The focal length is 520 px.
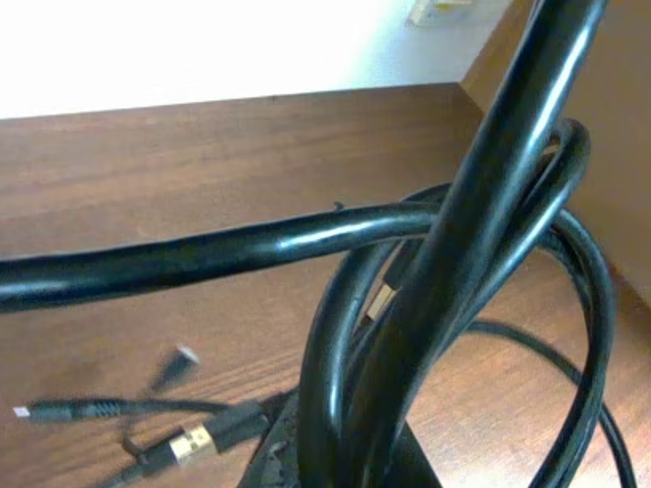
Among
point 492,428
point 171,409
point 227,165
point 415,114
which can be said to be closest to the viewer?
point 171,409

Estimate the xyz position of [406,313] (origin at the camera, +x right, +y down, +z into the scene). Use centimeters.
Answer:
(1.0, 0.9, 6.4)

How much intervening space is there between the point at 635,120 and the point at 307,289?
596 millimetres

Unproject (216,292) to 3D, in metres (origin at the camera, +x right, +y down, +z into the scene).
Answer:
(-0.119, 0.054, 0.578)

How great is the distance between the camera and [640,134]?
78.9 cm

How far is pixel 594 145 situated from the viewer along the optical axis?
2.805 ft

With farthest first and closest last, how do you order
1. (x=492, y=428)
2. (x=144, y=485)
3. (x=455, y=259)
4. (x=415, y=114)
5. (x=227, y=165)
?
(x=415, y=114)
(x=227, y=165)
(x=492, y=428)
(x=144, y=485)
(x=455, y=259)

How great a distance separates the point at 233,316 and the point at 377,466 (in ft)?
1.69

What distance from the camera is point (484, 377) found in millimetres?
633

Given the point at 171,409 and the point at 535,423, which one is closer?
the point at 171,409

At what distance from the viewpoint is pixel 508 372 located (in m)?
0.65

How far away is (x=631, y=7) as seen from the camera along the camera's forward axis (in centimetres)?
76.0

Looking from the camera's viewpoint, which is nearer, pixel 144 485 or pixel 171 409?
pixel 144 485

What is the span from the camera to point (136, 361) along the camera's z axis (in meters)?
0.51

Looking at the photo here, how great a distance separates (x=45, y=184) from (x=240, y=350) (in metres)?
0.28

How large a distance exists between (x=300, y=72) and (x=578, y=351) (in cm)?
58.4

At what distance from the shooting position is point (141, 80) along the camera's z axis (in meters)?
0.67

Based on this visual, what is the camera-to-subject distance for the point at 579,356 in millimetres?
711

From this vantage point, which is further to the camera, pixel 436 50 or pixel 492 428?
pixel 436 50

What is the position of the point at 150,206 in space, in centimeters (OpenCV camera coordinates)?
(-20.3, -4.4, 61.5)

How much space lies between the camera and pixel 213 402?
506mm

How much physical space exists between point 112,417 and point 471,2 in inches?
31.57

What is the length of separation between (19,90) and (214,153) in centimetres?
22.9
